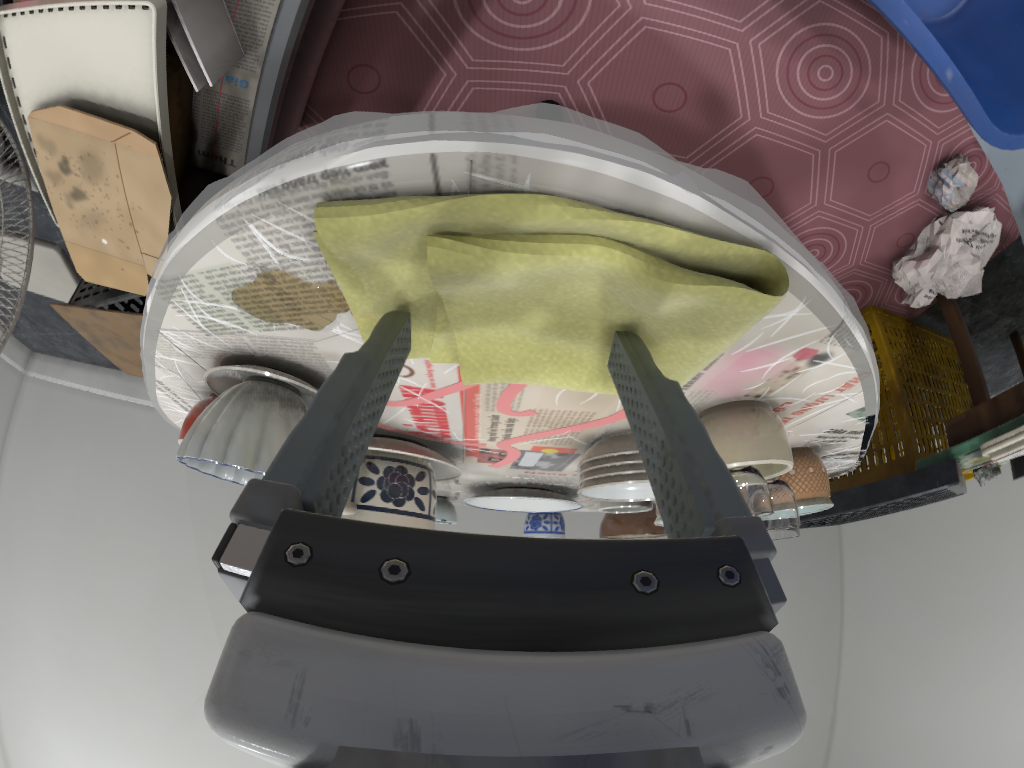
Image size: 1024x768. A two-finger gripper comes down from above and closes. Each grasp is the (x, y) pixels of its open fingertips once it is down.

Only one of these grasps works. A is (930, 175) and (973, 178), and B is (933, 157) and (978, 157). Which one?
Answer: A

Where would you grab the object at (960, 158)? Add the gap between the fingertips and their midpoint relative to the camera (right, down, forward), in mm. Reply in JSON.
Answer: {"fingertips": [[934, 200], [971, 158]], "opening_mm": 89, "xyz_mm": [563, -261, 276]}

